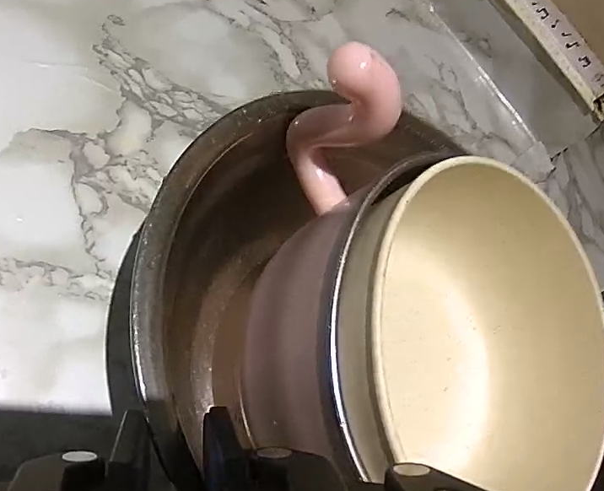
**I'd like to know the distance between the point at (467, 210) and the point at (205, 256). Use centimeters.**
Approximately 8.2 cm

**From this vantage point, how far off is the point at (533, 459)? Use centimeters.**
Approximately 18.8 cm

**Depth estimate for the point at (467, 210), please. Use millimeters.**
Approximately 190 mm

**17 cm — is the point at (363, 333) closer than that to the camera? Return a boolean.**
True

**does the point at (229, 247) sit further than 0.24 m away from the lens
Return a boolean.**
False

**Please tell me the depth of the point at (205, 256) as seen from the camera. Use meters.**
Approximately 0.166 m

